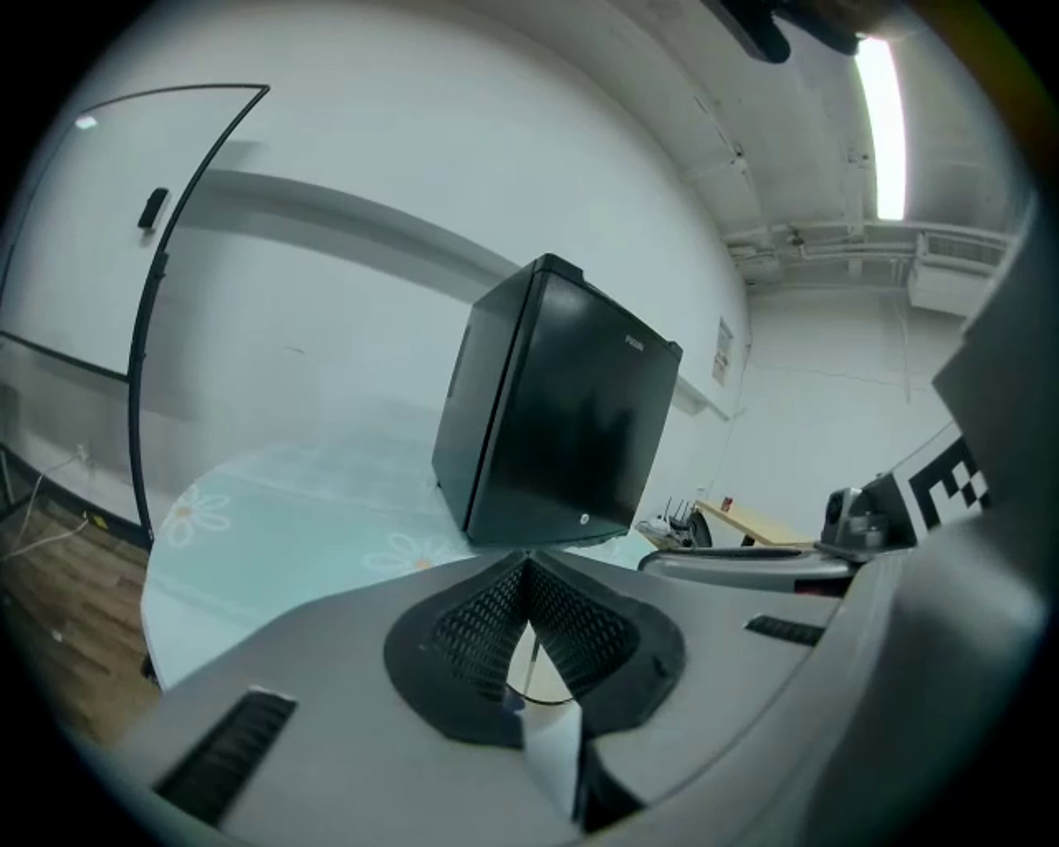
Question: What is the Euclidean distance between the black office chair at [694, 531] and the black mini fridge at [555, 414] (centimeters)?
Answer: The distance is about 238.2 centimetres.

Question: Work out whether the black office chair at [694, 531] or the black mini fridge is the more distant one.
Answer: I'd go with the black office chair.

